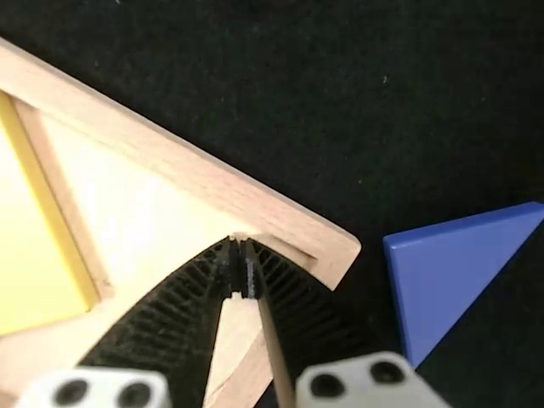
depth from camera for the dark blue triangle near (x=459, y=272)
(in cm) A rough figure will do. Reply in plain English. Depth: 12 cm.
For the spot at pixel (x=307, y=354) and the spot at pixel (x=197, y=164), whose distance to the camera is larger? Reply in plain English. the spot at pixel (x=197, y=164)
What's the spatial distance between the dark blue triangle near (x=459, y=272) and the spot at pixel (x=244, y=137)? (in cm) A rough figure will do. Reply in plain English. Approximately 8 cm.
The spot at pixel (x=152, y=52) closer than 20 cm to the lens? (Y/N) Y
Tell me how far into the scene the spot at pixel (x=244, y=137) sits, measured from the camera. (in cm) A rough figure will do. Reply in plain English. 11 cm.
